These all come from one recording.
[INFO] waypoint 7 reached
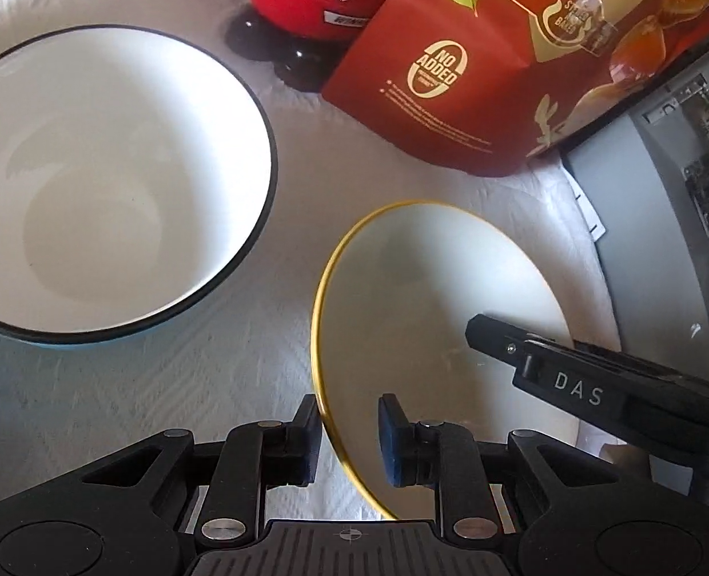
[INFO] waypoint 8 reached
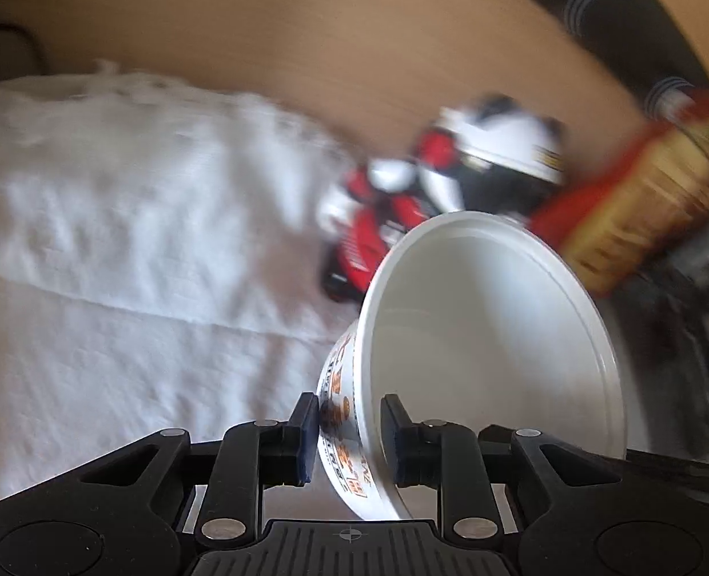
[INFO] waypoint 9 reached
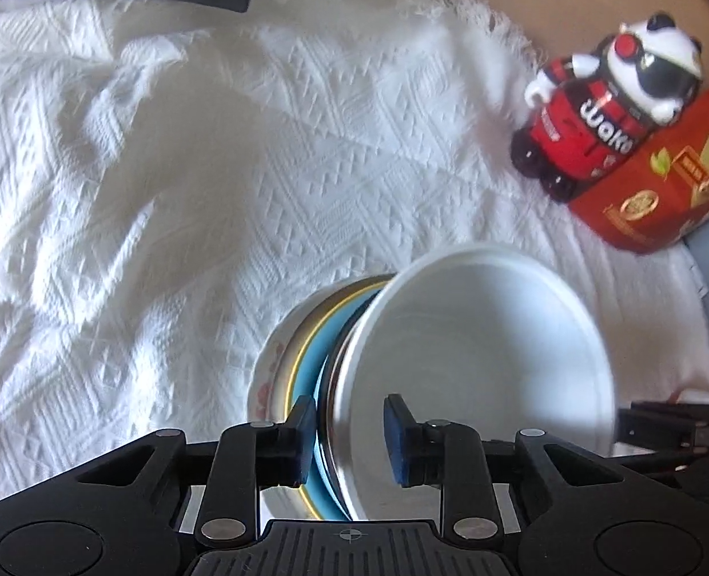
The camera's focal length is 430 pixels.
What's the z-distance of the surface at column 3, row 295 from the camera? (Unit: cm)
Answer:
Roughly 20 cm
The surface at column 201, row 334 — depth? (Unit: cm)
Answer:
Roughly 25 cm
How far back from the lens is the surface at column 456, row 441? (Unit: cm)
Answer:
Roughly 9 cm
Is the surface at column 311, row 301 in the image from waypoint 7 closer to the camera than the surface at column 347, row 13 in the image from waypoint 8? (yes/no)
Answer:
Yes
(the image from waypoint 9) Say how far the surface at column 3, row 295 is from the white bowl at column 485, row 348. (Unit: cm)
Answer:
Roughly 29 cm
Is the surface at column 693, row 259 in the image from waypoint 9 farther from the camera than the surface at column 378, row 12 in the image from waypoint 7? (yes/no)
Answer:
Yes
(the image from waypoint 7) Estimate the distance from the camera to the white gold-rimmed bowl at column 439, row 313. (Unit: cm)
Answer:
Roughly 20 cm
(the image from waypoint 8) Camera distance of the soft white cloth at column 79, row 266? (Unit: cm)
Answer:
Roughly 28 cm
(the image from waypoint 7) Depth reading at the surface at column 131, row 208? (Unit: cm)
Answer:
Roughly 19 cm
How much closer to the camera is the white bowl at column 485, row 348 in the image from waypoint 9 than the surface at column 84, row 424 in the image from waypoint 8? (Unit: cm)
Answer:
6 cm
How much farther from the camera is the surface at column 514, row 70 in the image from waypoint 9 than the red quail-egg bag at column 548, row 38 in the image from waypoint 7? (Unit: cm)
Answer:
20 cm
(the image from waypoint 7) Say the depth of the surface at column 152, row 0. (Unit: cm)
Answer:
Roughly 22 cm
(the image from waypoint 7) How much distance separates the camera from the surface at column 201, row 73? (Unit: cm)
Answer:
Roughly 16 cm
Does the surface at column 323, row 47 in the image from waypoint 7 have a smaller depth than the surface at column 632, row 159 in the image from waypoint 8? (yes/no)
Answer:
No
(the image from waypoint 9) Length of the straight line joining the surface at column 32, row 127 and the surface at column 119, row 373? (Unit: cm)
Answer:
Roughly 18 cm
